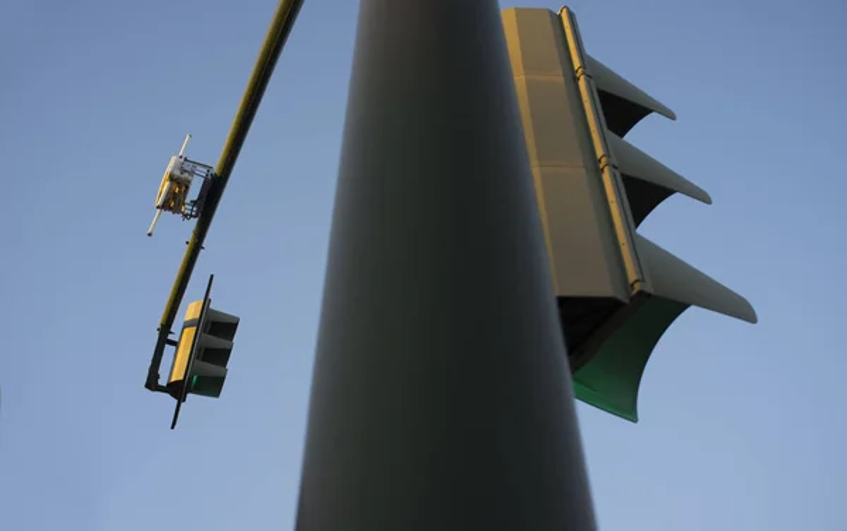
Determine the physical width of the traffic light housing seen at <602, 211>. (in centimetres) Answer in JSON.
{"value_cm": 40.6}
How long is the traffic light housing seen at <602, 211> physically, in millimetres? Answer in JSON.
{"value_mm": 1050}
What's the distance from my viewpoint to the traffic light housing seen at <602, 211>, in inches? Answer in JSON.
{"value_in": 114.5}
